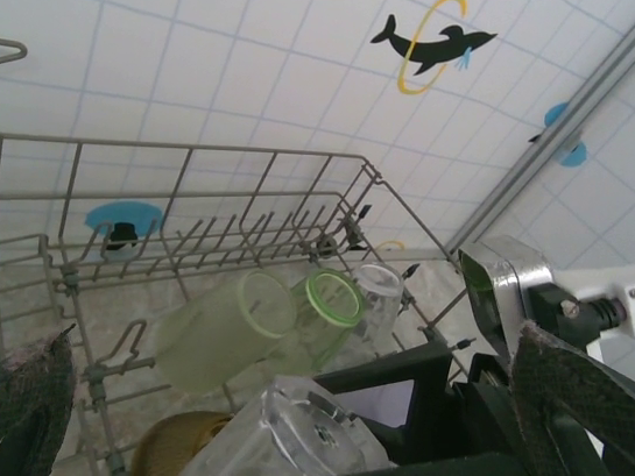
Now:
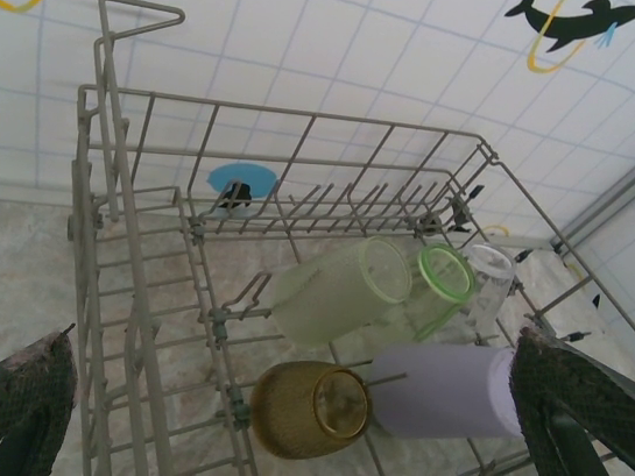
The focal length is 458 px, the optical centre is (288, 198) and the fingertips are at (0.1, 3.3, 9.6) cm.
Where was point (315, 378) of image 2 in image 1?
[194, 434]
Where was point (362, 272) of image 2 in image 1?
[242, 310]
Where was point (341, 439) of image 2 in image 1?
out of view
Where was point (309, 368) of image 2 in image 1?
[190, 422]
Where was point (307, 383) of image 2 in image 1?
[185, 440]
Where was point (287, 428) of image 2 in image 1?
out of view
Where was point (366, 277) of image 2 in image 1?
[246, 315]
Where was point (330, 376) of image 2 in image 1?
[211, 428]
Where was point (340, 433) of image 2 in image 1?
out of view
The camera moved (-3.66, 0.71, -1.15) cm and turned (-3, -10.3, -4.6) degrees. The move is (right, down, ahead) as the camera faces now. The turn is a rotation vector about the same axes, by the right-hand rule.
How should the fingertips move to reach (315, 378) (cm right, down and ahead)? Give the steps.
Same point in image 1: (194, 434)
Lens distortion: small
With the camera's turn undone = (194, 434) rotated by (3, 10.3, 4.6) degrees = (262, 395)
Disparity in x = 262 - 315 = -53 px
Pixels from centre = 262 - 288 = -26 px
Depth = (focal length × move right - pixels from centre × move ahead) / disparity = (458 × (-3.66) - (-26) × (-1.15)) / (-53) = (-1676.28 - 29.9) / (-53) = -1706.18 / (-53) = 32.2 cm
Right of the camera = (x - centre x) × depth / focal length = (315 - 288) × 32.2 / 458 = 1.9 cm
Down from the camera = (y - centre y) × depth / focal length = (378 - 198) × 32.2 / 458 = 12.7 cm
Offset = (right, down, depth) - fingertips = (1.9, 12.7, 32.2) - (0.1, 3.3, 9.6) = (1.8, 9.4, 22.6) cm
Would the fingertips close on that exact spot? no
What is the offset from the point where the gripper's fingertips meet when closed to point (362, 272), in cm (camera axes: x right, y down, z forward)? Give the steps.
Same point in image 1: (242, 310)
Lens distortion: small
With the camera's turn undone = (242, 310) rotated by (3, 10.3, 4.6) degrees = (317, 284)
Disparity in x = 317 - 362 = -45 px
Pixels from centre = 317 - 288 = 29 px
Depth = (focal length × move right - pixels from centre × move ahead) / disparity = (458 × (-3.66) - 29 × (-1.15)) / (-45) = (-1676.28 - (-33.35)) / (-45) = -1642.93 / (-45) = 36.5 cm
Right of the camera = (x - centre x) × depth / focal length = (362 - 288) × 36.5 / 458 = 5.9 cm
Down from the camera = (y - centre y) × depth / focal length = (272 - 198) × 36.5 / 458 = 5.9 cm
Offset = (right, down, depth) - fingertips = (5.9, 5.9, 36.5) - (0.1, 3.3, 9.6) = (5.8, 2.6, 26.9) cm
Would the fingertips close on that exact spot? no
